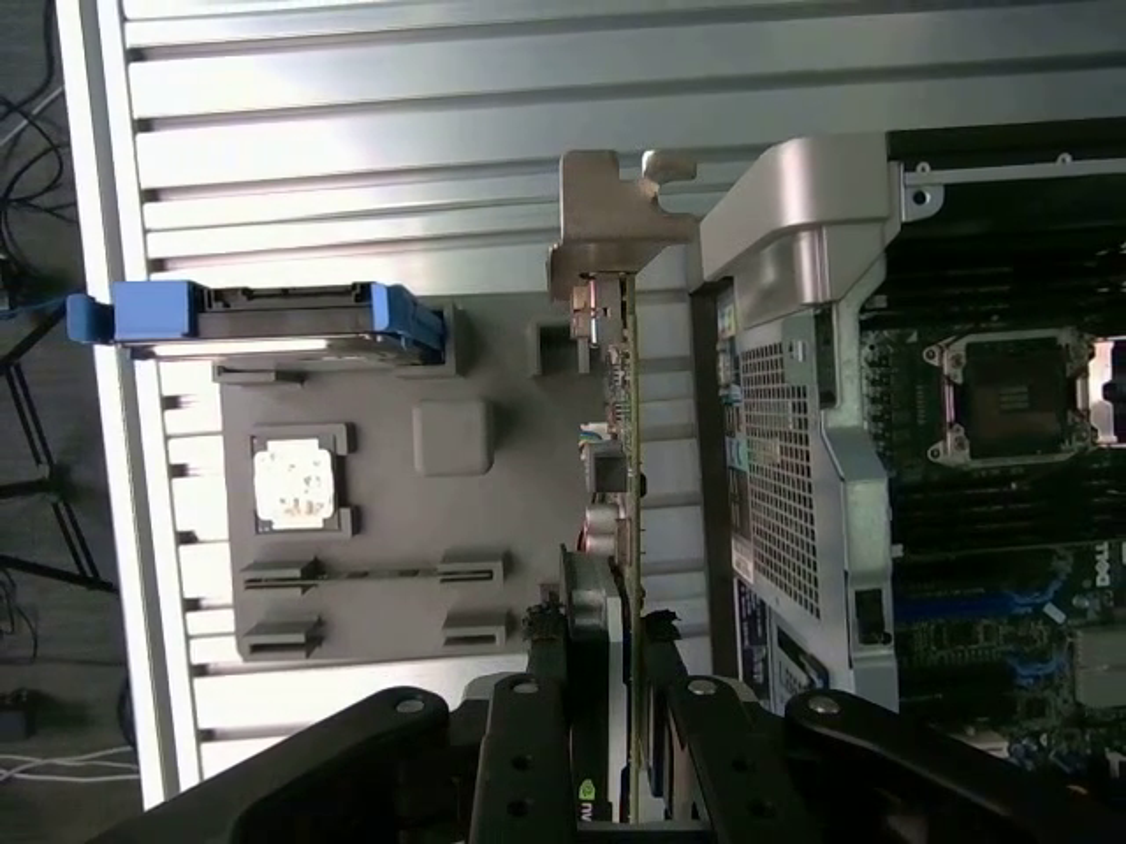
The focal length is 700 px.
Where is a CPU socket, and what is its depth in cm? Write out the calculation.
Position in the image: (1014, 385)
Edges: (941, 400), (1086, 395)
Size in the image = √((1086 - 941)² + (400 - 395)²) = 145 px
True size ≈ 8.2 cm
Distance from the camera = focal length · true size / size in the image = 700 · 8.2 / 145 = 39.6 cm
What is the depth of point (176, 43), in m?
0.397
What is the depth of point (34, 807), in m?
1.273
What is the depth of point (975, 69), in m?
0.398
